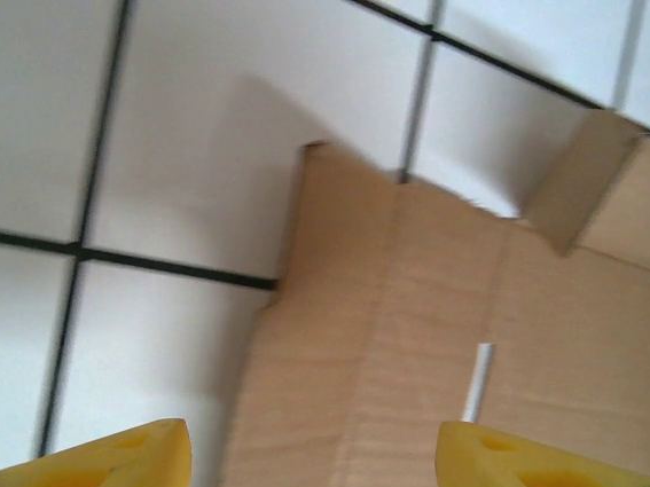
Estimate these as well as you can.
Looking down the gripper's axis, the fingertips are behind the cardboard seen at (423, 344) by 2.9 in.
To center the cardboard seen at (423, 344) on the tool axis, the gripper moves 1.7 in to the right and 1.1 in down.
